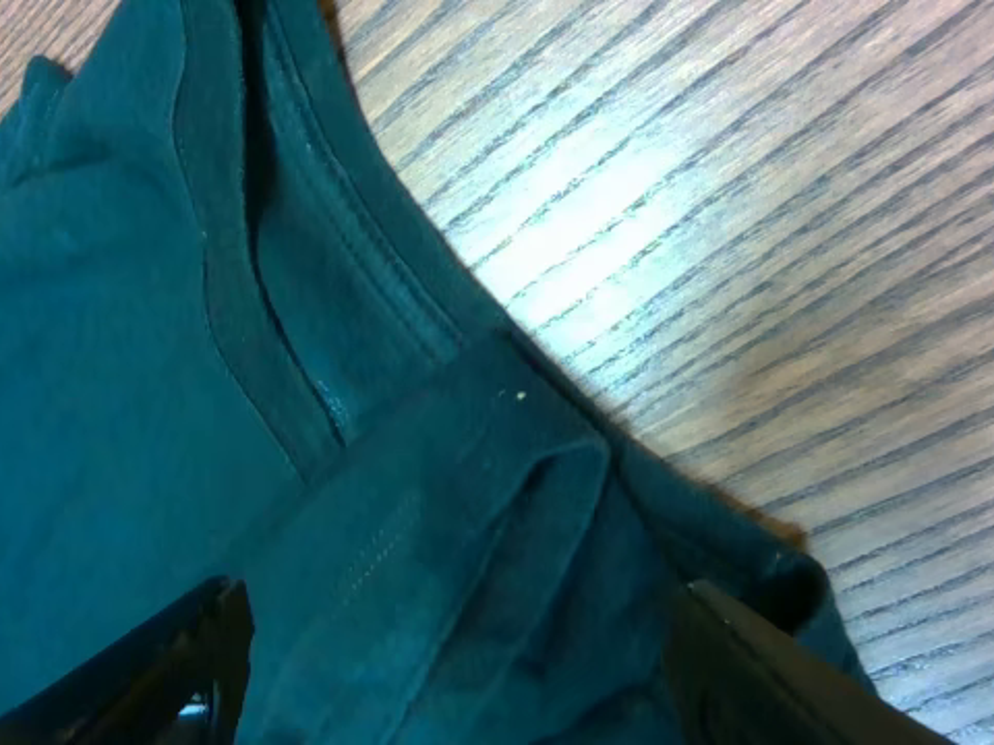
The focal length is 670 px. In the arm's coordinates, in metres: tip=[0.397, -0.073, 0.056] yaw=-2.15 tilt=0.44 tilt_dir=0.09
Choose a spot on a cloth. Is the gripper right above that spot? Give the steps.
Cloth: at (183, 379)
Going straight down, the gripper lands at: (528, 503)
Gap right in the picture ≈ -0.094 m
Gap up in the picture ≈ 0.023 m
Picture right, in the arm's axes = (cos(yaw), sin(yaw)) = (cos(-2.15), sin(-2.15)) = (-0.547, -0.837)
Picture up, in the arm's axes = (-sin(yaw), cos(yaw)) = (0.837, -0.547)
Move = gap right × picture right + gap up × picture up = -0.094 × (-0.547, -0.837) + 0.023 × (0.837, -0.547) = (0.071, 0.066) m
New position = tip + move = (0.397, -0.073) + (0.071, 0.066) = (0.468, -0.007) m
Length of the move = √(0.071² + 0.066²) = 0.097 m
Lined up (within 0.02 m)? 0.097 ≥ 0.02, so no
